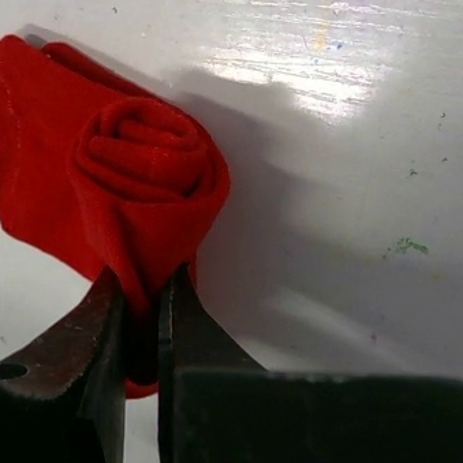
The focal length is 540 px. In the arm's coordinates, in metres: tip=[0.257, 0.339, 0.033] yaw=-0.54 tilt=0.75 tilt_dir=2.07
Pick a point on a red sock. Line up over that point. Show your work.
Red sock: pixel (100, 174)
Spot straight below the gripper: (196, 237)
Gap right in the picture ≈ -0.004 m
Gap up in the picture ≈ 0.034 m
Picture right, in the arm's axes = (cos(yaw), sin(yaw)) = (cos(-0.54), sin(-0.54)) = (0.858, -0.514)
Picture up, in the arm's axes = (-sin(yaw), cos(yaw)) = (0.514, 0.858)
Move = gap right × picture right + gap up × picture up = -0.004 × (0.858, -0.514) + 0.034 × (0.514, 0.858) = (0.014, 0.031) m
New position = tip + move = (0.257, 0.339) + (0.014, 0.031) = (0.271, 0.370) m
Distance to move = √(0.014² + 0.031²) = 0.034 m
Lined up before the move (within 0.02 m)? 0.034 ≥ 0.02, so no
